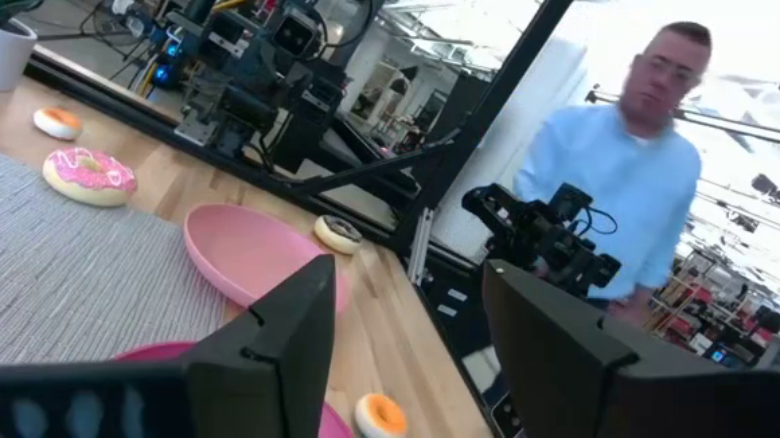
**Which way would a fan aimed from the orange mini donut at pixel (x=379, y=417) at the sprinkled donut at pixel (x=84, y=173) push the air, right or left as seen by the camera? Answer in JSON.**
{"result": "left"}

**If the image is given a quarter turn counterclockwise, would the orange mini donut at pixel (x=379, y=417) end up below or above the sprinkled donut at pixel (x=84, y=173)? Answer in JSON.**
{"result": "above"}

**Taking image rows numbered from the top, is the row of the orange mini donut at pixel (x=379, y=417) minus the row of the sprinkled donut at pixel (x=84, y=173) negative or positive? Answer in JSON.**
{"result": "positive"}

